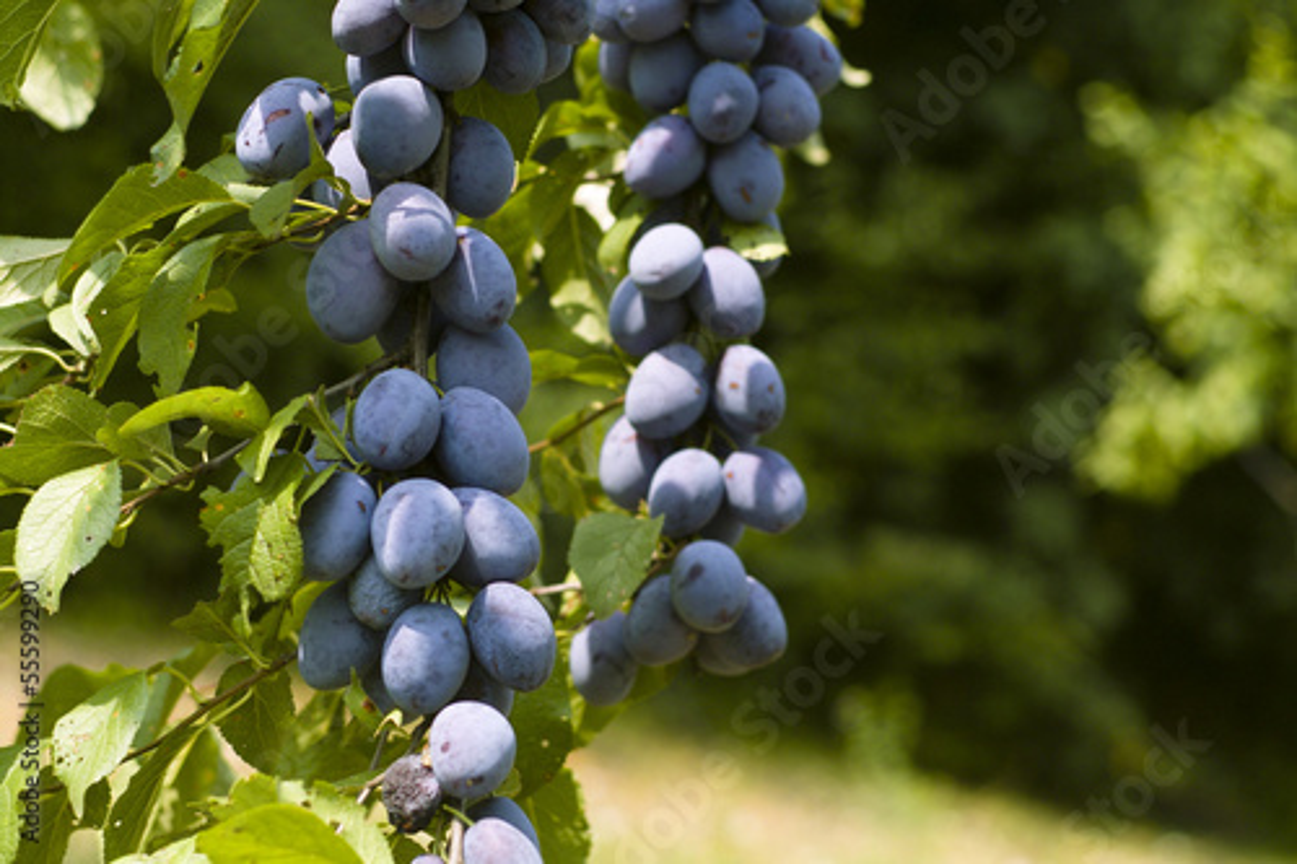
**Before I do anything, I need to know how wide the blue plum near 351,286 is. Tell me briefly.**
Around 31 mm across.

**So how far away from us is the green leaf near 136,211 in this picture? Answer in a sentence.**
The depth is 625 mm.

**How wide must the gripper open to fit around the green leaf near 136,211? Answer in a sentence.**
It's about 28 mm across.

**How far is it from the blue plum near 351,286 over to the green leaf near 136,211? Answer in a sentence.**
They're about 75 mm apart.

